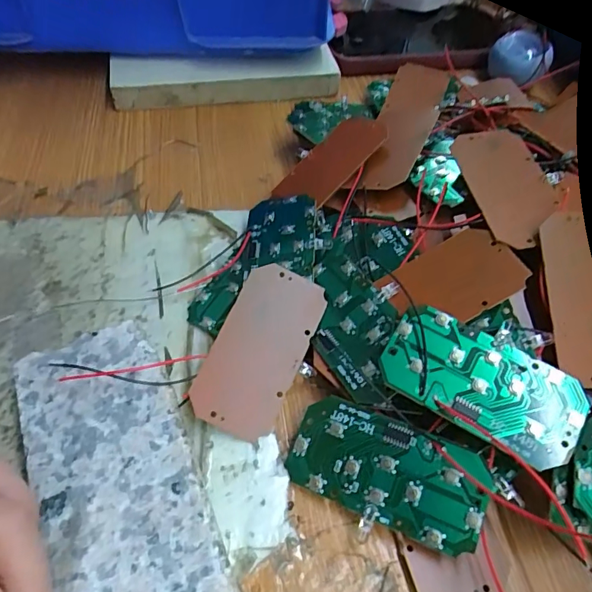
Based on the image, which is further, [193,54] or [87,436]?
[193,54]

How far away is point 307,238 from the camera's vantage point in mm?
238

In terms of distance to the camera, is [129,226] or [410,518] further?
[129,226]

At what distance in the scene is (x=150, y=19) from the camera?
1.131 feet

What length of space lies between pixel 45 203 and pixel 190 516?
7.99 inches

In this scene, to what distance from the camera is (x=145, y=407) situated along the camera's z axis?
0.608 ft

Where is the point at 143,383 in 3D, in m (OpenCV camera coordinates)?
(-0.061, 0.035, 0.188)

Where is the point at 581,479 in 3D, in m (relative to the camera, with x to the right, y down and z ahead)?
(0.100, 0.064, 0.164)

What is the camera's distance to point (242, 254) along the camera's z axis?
242 mm

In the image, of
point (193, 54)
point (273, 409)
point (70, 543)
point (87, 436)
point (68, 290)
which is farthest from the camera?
point (193, 54)

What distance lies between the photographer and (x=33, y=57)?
319 mm

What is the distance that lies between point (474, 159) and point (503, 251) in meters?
0.056

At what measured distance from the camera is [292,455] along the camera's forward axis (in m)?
0.190

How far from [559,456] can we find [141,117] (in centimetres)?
31.1

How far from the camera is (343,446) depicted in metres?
0.187

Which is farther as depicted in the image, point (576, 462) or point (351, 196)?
point (351, 196)

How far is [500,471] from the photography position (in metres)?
0.177

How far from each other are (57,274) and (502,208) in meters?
0.218

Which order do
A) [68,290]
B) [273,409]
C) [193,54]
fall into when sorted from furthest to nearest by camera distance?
[193,54], [68,290], [273,409]

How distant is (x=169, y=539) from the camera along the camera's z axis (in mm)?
159

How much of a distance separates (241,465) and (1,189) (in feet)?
0.713

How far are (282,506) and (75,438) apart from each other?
0.271ft

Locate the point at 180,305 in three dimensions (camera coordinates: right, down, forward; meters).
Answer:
(-0.057, 0.005, 0.232)
